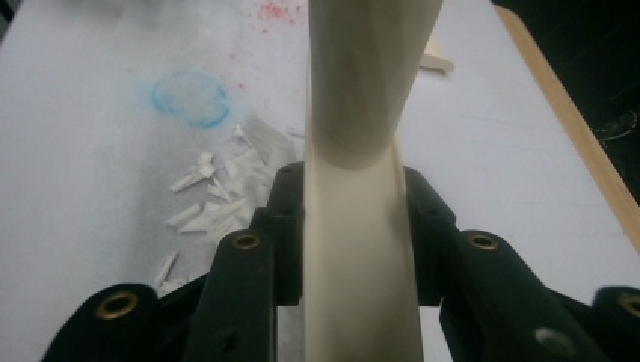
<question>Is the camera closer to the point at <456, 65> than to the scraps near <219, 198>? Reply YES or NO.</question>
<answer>NO.</answer>
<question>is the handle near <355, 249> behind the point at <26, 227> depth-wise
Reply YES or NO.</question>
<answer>NO.</answer>
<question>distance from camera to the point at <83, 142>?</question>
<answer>17.6 cm.</answer>
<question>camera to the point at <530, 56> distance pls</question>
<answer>44.4 cm.</answer>
